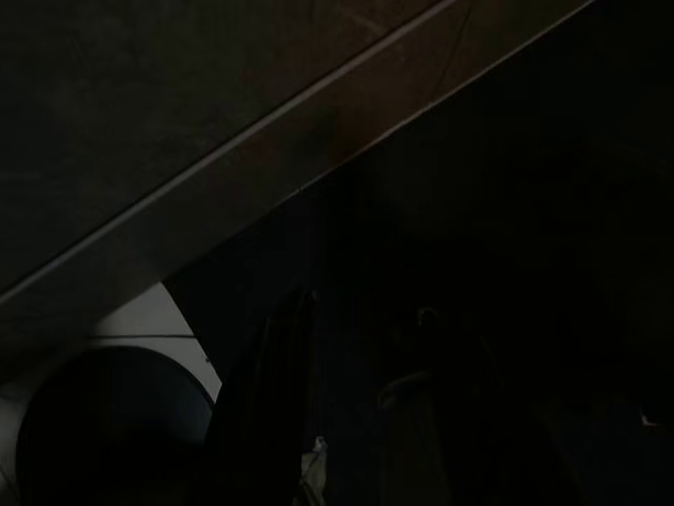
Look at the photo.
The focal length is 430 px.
Checking: how far is the surface at 96,334 from my camera right now?
a. 0.438 m
b. 1.369 m
c. 0.641 m
d. 0.937 m
-> c
From the surface at 172,112, how far is the surface at 229,291?
a. 0.780 m
b. 2.672 m
c. 1.444 m
d. 0.422 m
-> d
How far does the camera sit from the surface at 303,208?
a. 0.217 m
b. 1.087 m
c. 0.635 m
d. 0.371 m
-> c
Work out whether the surface at 174,158 or the surface at 229,291 is the more distant one.
a. the surface at 174,158
b. the surface at 229,291
-> b
The surface at 138,294 is how far from the camera?
a. 0.600 m
b. 0.906 m
c. 1.366 m
-> a
Depth reading at the surface at 297,275?
a. 0.952 m
b. 0.640 m
-> b
Please tell me the depth of the surface at 172,112 as seen from the camera.
a. 0.127 m
b. 1.017 m
c. 0.254 m
d. 0.508 m
-> c
